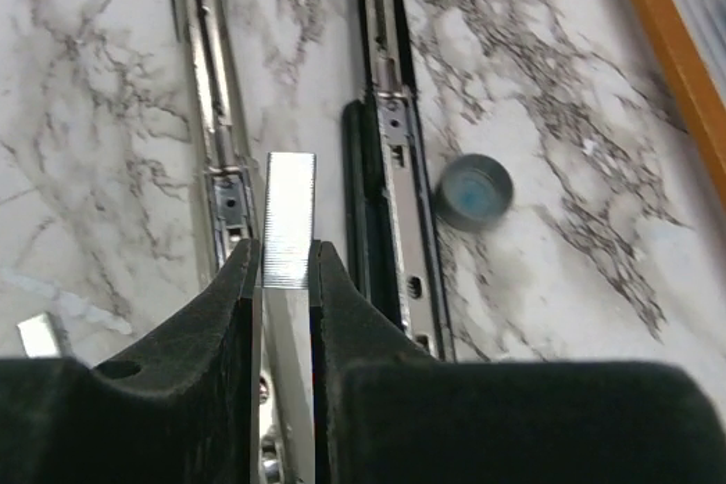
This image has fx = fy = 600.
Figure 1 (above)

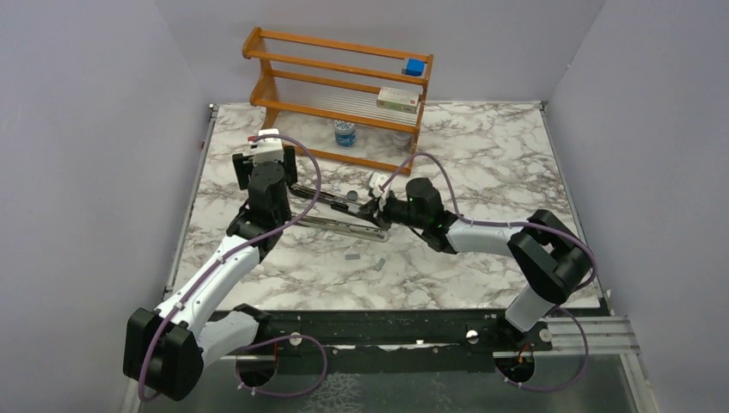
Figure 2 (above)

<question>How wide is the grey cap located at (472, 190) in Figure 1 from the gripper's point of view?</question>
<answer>33 mm.</answer>
